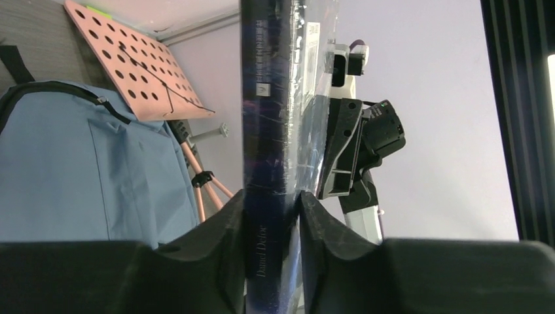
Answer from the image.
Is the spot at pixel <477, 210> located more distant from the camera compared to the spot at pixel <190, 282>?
yes
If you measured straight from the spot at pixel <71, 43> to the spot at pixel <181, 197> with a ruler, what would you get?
~13.2 in
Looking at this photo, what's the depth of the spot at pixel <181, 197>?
~21.6 in
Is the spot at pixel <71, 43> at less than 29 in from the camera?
yes
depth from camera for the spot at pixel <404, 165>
~34.3 in
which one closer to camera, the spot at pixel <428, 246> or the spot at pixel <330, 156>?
the spot at pixel <428, 246>
